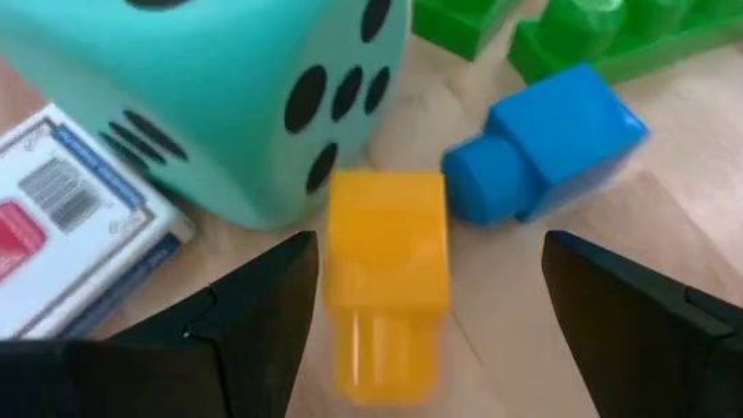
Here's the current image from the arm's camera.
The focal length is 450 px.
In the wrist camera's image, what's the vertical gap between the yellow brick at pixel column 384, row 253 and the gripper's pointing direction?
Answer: 0.2 cm down
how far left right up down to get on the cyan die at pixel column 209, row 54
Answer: 4.5 cm left, then 4.8 cm up
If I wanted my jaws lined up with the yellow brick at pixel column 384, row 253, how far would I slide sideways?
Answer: 1.3 cm left
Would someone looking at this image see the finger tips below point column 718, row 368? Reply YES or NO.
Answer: NO
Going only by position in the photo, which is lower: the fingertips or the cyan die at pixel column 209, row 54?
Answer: the fingertips
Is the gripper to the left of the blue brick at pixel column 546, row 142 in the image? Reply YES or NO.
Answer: YES
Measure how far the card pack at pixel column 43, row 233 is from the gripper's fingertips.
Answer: roughly 11.2 cm
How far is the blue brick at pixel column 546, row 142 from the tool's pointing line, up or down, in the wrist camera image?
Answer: 2.0 cm up
